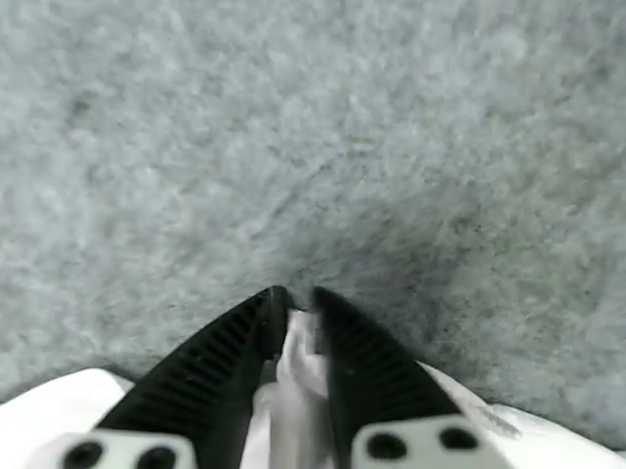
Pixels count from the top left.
What is the distance between the camera and the white shirt at (300,357)?
A) 12.1cm
B) 6.2cm
-> A
What is the distance between the camera and the spot at pixel (146,219)?
A) 11.2cm
B) 19.3cm
-> A
What is the distance between the camera and the spot at pixel (185,134)?
A) 5.4cm
B) 10.2cm
-> B
What is the distance between the camera and the spot at pixel (411,252)?
A) 18.6cm
B) 49.6cm
C) 30.4cm
D) 11.4cm
-> D
What is the distance between the camera and the spot at pixel (132,61)?
A) 5.5cm
B) 3.2cm
C) 1.8cm
D) 9.6cm
-> D
What is the distance between the camera and the spot at pixel (589,158)?
A) 16.2cm
B) 10.4cm
-> B
What distance is the spot at pixel (187,156) from the camera at?
A) 10.4cm
B) 22.4cm
C) 4.9cm
-> A
